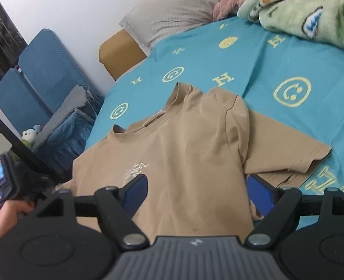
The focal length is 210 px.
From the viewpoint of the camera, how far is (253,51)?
464 millimetres

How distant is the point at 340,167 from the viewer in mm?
196

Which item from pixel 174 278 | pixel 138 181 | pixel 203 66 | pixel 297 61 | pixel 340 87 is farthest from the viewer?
pixel 203 66

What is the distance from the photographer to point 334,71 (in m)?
0.279

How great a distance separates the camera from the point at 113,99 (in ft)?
2.613

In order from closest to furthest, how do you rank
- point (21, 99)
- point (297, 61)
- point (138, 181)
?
point (138, 181)
point (297, 61)
point (21, 99)

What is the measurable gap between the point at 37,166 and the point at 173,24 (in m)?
0.844

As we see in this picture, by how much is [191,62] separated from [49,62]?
39.99 inches

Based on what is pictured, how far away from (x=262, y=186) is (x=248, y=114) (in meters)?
0.194

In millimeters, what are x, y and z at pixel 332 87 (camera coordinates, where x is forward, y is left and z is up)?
(269, -258, 84)

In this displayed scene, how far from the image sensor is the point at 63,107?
1.126m

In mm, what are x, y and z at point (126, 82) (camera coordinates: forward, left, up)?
(850, 190, 233)

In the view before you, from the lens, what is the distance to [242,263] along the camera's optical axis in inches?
1.84

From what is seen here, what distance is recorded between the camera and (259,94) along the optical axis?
1.206 ft

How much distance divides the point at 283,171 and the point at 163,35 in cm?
80.4

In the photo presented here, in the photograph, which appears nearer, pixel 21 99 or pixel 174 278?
pixel 174 278

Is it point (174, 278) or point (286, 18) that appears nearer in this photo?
point (174, 278)

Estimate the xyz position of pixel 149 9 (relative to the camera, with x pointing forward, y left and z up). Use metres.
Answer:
(0.854, 0.122, 0.595)

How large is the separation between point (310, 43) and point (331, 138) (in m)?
0.267

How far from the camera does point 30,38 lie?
3.478ft

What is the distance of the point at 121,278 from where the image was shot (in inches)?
1.70

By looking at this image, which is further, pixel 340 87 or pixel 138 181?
pixel 340 87

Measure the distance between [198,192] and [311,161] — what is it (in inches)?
5.44
